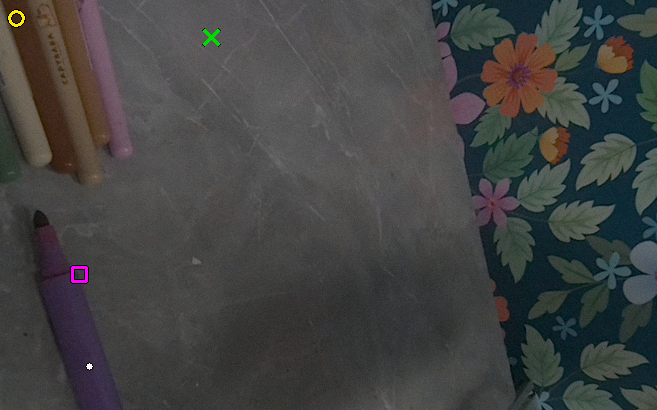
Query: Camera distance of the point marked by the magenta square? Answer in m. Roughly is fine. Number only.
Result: 0.23
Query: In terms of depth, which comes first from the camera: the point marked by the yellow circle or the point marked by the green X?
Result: point marked by the yellow circle
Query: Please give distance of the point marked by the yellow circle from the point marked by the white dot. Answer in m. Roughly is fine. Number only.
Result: 0.14
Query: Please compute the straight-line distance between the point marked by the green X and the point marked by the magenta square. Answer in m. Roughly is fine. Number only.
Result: 0.17
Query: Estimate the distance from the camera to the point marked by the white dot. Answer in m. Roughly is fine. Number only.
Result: 0.21
